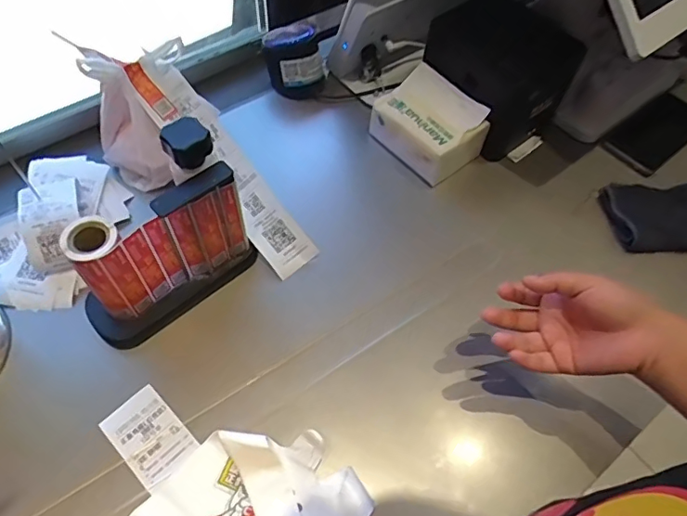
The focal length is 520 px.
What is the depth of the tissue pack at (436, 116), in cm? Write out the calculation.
Edge pixels: (392, 89), (474, 158)
Actual size ≈ 13.6 cm
Apparent size = √((474 - 392)² + (158 - 89)²) = 107 px
Distance from the camera = focal length · actual size / apparent size = 520 · 13.6 / 107 = 66.1 cm
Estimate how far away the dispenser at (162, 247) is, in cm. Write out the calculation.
Edge pixels: (85, 305), (238, 195)
Actual size ≈ 17.7 cm
Apparent size = √((238 - 85)² + (305 - 195)²) = 188 px
Distance from the camera = focal length · actual size / apparent size = 520 · 17.7 / 188 = 49.0 cm
